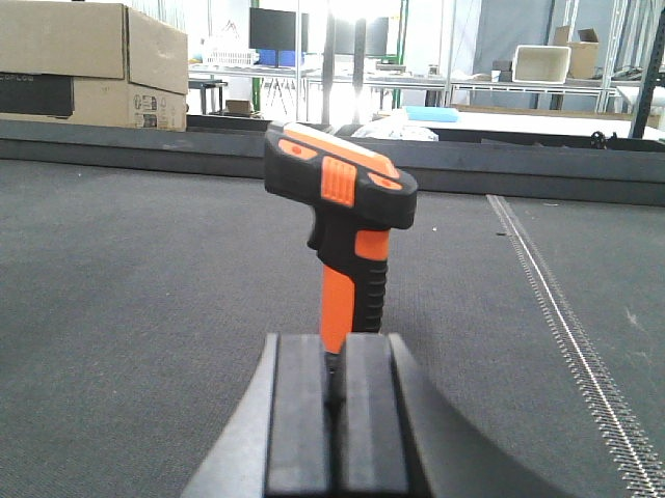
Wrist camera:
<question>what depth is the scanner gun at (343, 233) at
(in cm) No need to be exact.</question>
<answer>32 centimetres</answer>
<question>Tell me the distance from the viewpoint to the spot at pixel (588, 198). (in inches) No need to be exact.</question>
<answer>35 inches</answer>
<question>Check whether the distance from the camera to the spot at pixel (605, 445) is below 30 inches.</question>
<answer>yes</answer>
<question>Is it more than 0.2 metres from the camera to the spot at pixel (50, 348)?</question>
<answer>yes</answer>
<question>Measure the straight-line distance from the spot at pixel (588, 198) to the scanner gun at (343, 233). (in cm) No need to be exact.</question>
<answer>71 centimetres</answer>
